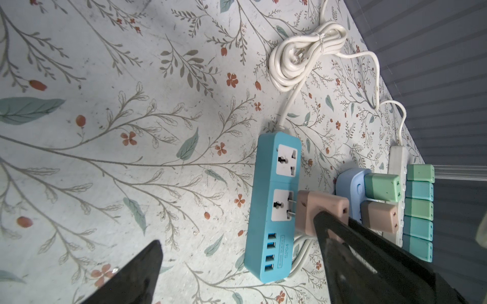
What's the remaining forward stroke to the floral-printed table covering at (118, 118) in mm?
Roughly 81 millimeters.
Is the floral-printed table covering at (118, 118) to your left, gripper-wise? Return a boolean.
True
Relative to my gripper, is the turquoise oblong plastic power strip at (274, 205) on the left or the right?
Right.
Along the direction of approach, how far does the turquoise oblong plastic power strip at (274, 205) lie ahead of the tips in mm?
Roughly 91 millimeters.
